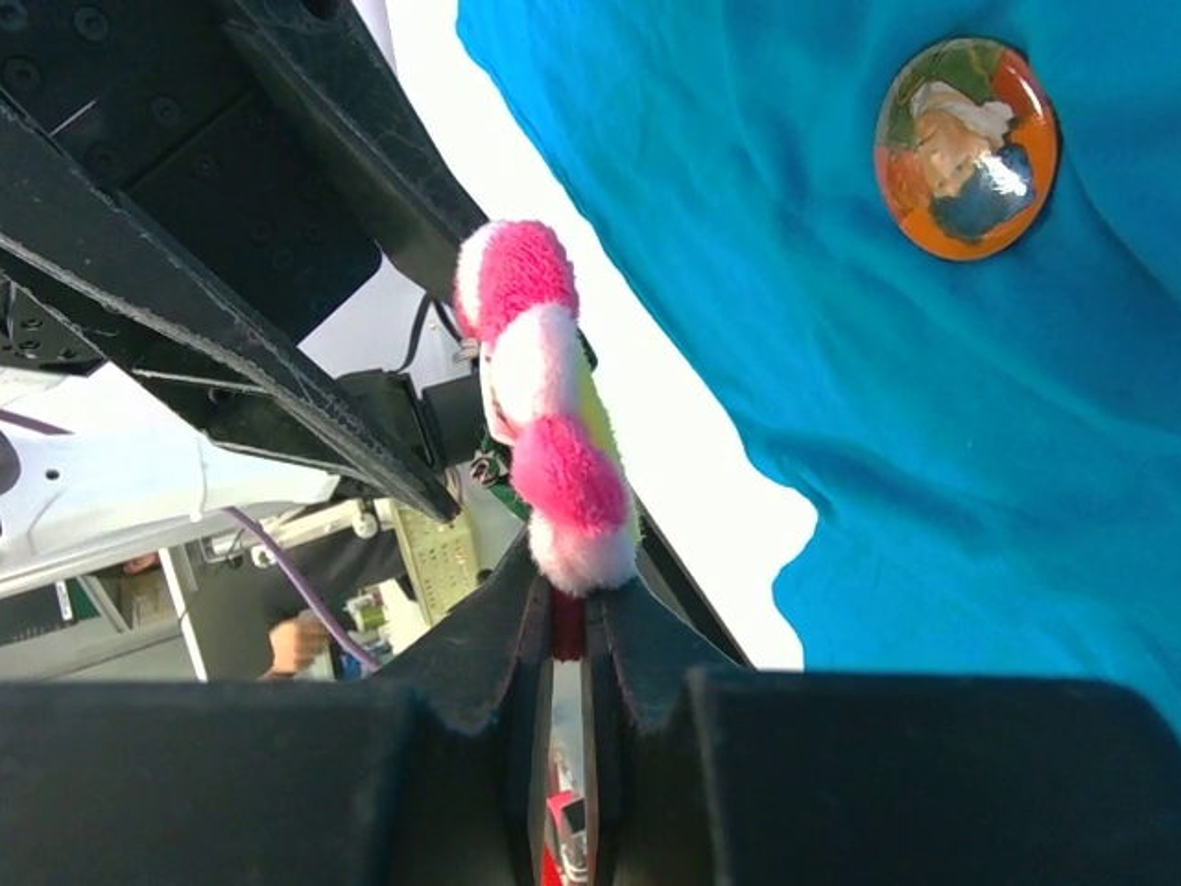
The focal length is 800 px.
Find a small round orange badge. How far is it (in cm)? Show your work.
Location: (966, 124)
Edge pixels: (919, 57), (1012, 243)
Size in pixels = √((1012 - 919)² + (243 - 57)²) = 208 px
Actual size ≈ 4.3 cm
Distance = focal length · actual size / size in pixels = 800 · 4.3 / 208 = 16.5 cm
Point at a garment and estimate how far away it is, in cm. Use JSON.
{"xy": [1058, 419], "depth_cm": 16.0}
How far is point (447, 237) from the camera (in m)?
0.14
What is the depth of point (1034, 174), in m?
0.15
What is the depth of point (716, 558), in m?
0.35
